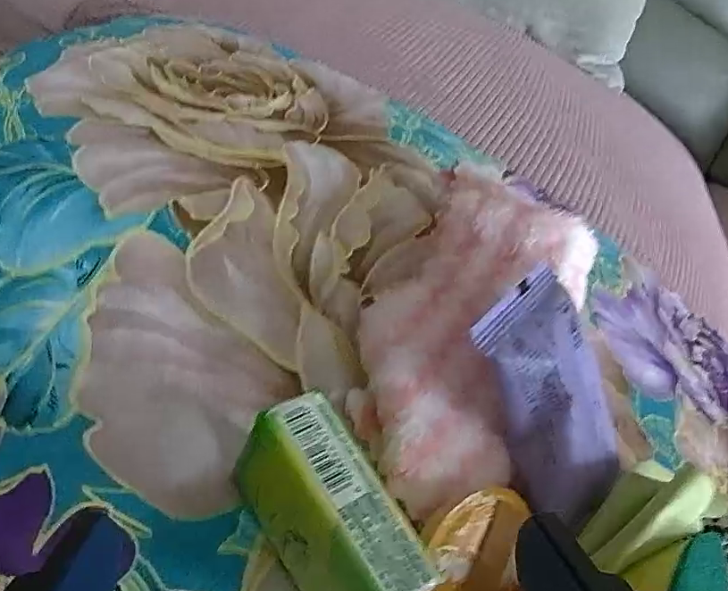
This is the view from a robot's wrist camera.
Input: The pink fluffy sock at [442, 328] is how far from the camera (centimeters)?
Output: 21.2 centimeters
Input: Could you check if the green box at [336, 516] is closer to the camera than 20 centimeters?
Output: yep
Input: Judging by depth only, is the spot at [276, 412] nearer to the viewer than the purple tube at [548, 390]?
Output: yep
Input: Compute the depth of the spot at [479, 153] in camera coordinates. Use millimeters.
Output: 383 millimeters
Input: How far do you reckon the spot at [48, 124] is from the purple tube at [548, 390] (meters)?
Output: 0.260 meters
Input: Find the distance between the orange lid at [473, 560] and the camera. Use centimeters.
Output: 15.4 centimeters
